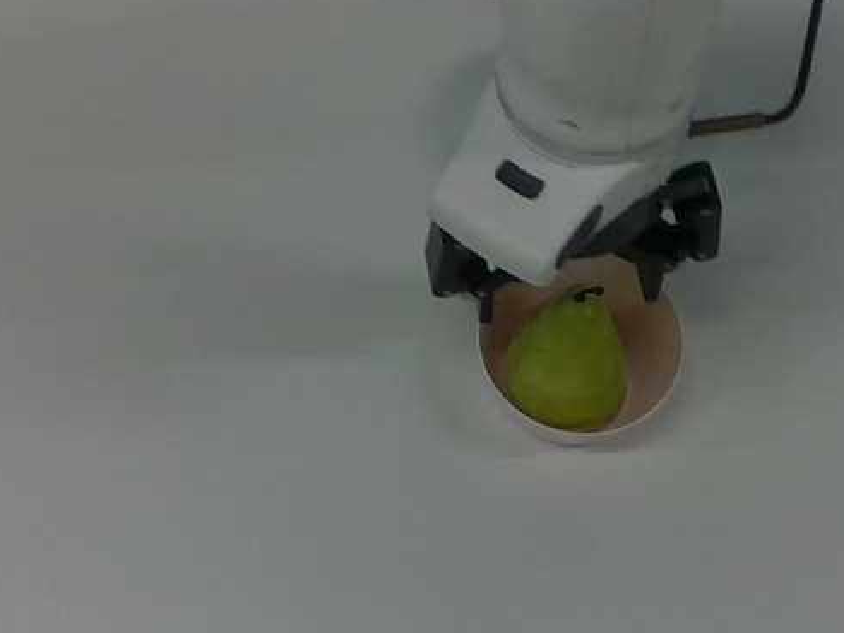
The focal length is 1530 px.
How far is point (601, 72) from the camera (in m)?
0.581
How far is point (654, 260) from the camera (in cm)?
79.8
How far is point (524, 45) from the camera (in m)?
0.592
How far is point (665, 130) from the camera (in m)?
0.633
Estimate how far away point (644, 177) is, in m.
0.651
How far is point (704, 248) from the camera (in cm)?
79.4
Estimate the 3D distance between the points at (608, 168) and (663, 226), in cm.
17.7
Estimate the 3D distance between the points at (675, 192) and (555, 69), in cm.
18.9
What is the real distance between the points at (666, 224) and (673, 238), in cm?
0.9
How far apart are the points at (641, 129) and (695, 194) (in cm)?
14.2
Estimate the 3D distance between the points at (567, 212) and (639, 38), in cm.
9.9
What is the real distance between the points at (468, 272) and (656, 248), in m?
0.098
